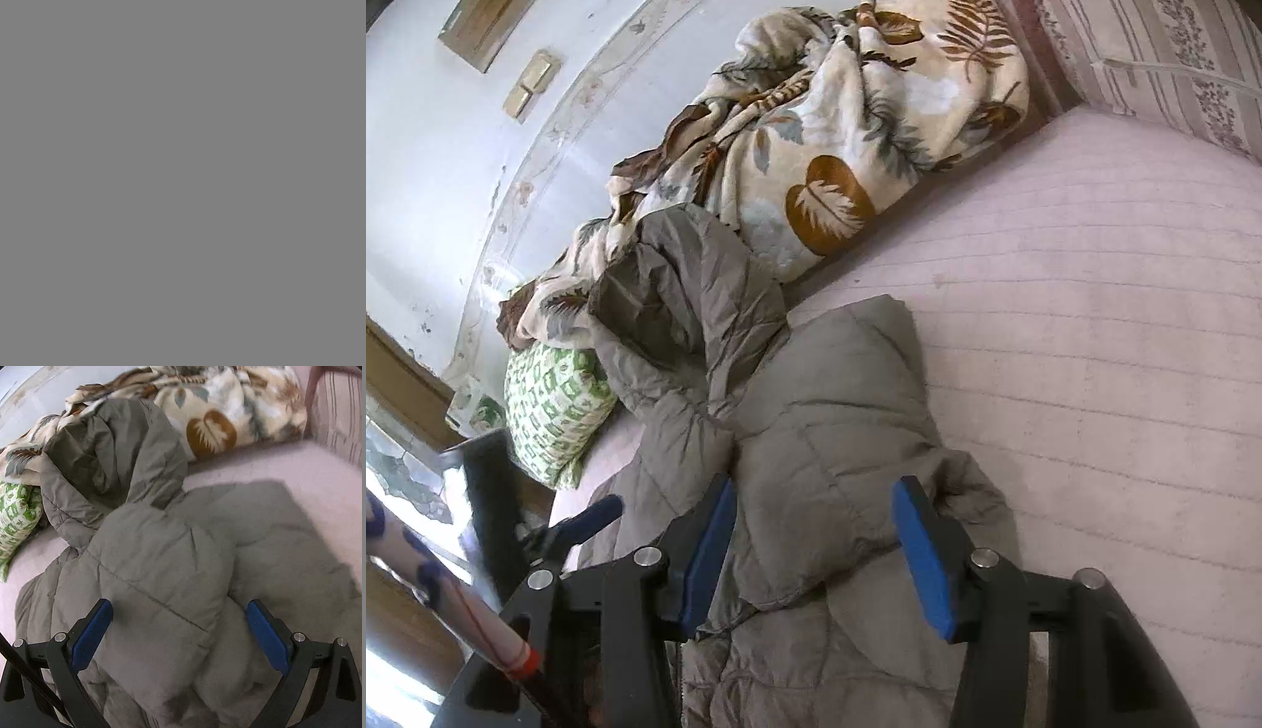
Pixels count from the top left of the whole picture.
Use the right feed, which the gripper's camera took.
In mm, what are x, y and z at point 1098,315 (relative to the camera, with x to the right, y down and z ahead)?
(199, -37, 211)

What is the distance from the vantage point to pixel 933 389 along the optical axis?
27.7cm

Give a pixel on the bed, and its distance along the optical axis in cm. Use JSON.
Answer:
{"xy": [1129, 302], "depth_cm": 19.6}

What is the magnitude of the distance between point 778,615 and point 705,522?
0.163 metres

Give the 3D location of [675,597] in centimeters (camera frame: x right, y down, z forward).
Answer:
(-2.9, 4.7, 6.4)

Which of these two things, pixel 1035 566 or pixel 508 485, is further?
pixel 1035 566

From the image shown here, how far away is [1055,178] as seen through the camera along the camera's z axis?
0.315m

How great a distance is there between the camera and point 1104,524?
142mm

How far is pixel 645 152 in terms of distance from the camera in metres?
0.569

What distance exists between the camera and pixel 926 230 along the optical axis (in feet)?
1.355

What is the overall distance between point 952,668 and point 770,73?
722 millimetres

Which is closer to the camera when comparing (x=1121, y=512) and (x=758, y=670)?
(x=1121, y=512)

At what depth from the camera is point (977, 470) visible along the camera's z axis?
193mm

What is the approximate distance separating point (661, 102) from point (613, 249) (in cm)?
33.5

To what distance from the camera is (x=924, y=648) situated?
0.132 m

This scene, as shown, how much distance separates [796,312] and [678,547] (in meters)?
0.435

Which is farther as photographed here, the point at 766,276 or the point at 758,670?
the point at 766,276

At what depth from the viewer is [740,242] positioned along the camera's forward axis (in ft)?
1.328
